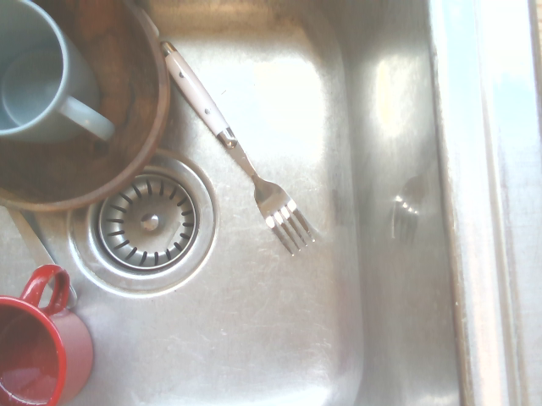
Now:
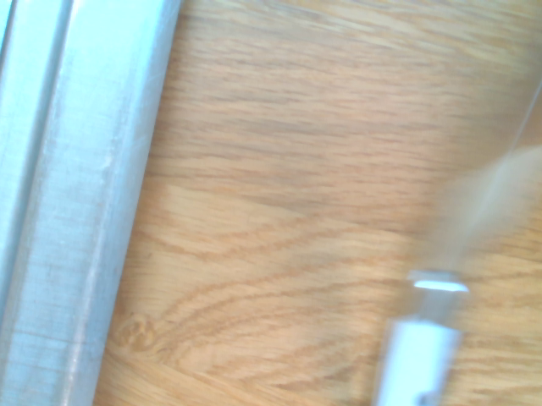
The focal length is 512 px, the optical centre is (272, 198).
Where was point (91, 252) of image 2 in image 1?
out of view
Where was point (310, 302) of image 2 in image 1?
out of view
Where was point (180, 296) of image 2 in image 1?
out of view
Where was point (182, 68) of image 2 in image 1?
out of view
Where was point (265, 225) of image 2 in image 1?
out of view
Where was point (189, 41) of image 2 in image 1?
out of view
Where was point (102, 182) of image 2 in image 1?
out of view
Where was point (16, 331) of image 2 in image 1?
out of view
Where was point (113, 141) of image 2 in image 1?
out of view
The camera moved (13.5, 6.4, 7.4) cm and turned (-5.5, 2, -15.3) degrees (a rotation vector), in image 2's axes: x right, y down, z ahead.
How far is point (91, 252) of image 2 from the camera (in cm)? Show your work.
Same point in image 1: out of view, so can't triangulate
Estimated depth ≈ 12.6 cm
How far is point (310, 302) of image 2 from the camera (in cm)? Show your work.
Same point in image 1: out of view, so can't triangulate
Estimated depth ≈ 14.0 cm
